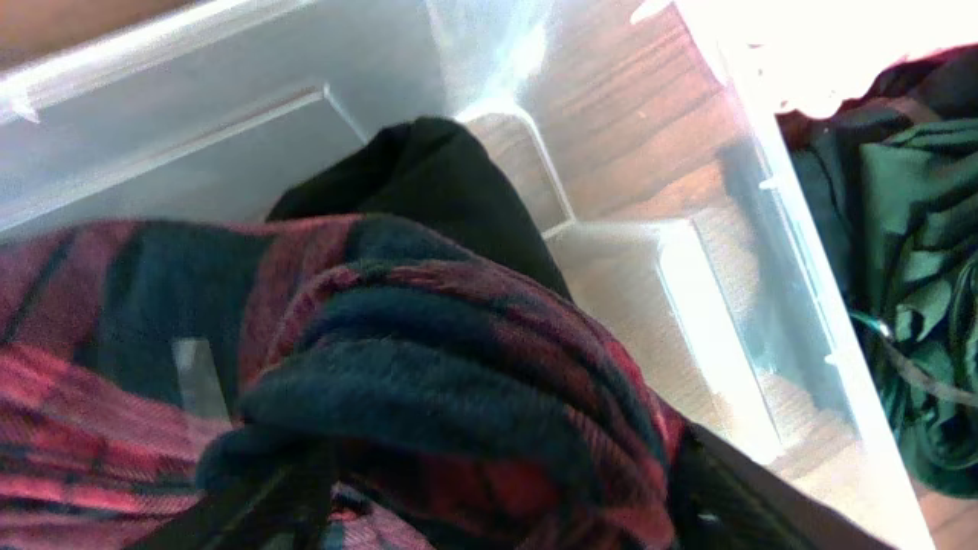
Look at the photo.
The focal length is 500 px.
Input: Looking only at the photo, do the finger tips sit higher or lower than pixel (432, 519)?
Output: Higher
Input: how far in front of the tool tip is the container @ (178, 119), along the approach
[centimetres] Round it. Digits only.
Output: 6
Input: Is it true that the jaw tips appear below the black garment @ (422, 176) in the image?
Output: Yep
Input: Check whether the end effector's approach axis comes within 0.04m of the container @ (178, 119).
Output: Nope
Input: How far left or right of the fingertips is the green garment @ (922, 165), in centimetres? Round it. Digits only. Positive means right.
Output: +20
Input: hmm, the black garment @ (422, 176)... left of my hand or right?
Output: left
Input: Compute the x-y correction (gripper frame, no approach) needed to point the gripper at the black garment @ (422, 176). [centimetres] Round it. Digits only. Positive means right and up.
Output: [-3, +2]
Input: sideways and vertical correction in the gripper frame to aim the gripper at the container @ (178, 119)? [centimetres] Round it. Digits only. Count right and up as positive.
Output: [-8, +5]
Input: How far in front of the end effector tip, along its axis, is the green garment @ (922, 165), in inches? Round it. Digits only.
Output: 6
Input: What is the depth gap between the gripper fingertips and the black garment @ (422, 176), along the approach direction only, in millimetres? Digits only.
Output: 126
